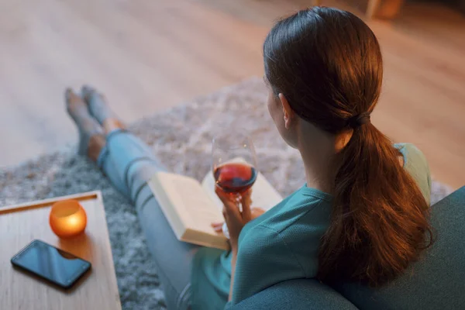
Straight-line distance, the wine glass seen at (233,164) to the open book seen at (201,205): 19 cm.
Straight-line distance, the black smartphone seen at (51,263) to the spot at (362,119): 58 cm.
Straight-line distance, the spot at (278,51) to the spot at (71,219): 49 cm.
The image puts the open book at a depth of 151 cm.
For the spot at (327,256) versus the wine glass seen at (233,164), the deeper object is the wine glass seen at (233,164).
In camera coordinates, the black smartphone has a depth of 127 cm.
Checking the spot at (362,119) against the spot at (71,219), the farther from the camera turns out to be the spot at (71,219).
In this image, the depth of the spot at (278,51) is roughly 110 cm.
